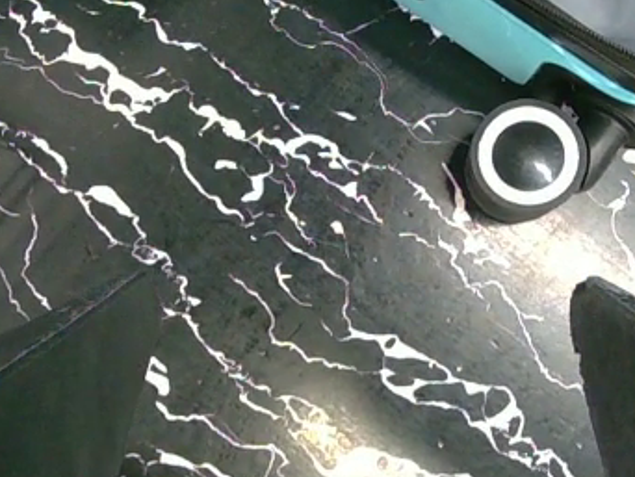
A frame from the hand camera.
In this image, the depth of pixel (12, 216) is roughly 15.6 inches.
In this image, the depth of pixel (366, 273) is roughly 14.9 inches.
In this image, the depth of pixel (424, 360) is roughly 14.8 inches.
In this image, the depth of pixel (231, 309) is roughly 15.1 inches.
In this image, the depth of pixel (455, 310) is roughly 14.7 inches.
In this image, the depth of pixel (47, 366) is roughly 4.1 inches.
